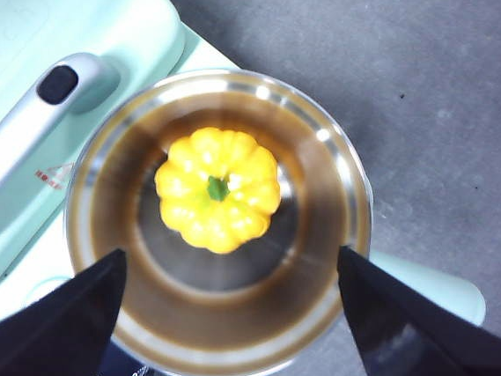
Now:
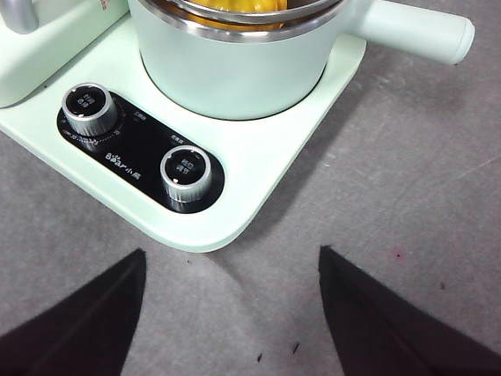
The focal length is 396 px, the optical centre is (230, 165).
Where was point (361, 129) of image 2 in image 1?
hidden
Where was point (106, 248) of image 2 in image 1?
out of view
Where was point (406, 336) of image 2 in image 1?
on the gripper
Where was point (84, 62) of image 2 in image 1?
[45, 241]
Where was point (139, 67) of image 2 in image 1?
hidden
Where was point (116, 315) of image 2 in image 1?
on the gripper
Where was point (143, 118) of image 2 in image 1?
hidden
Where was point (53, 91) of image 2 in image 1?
[13, 282]
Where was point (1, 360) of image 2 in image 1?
on the gripper
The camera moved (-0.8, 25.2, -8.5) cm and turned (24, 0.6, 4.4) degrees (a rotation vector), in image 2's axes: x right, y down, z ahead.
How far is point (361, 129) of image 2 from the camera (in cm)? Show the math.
Same point in image 1: hidden, so can't triangulate
Estimated depth: about 36.4 cm
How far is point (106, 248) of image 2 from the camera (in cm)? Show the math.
Same point in image 1: out of view, so can't triangulate
Estimated depth: about 30.3 cm
